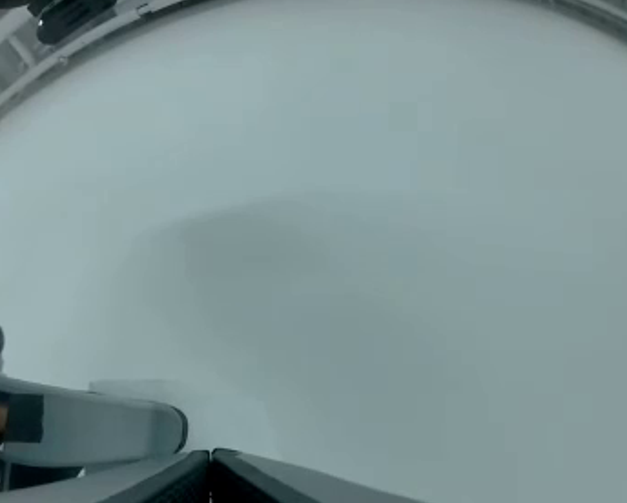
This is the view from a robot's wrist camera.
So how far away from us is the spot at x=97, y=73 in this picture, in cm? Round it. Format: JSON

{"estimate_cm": 65}

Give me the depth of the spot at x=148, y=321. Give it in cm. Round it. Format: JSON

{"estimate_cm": 20}

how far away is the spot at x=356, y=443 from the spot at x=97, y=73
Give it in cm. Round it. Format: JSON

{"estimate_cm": 110}

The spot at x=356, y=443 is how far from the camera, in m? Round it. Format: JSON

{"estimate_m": 0.16}

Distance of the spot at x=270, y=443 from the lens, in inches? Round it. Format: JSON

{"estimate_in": 6}

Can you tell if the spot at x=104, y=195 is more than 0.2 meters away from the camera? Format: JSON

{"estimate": true}

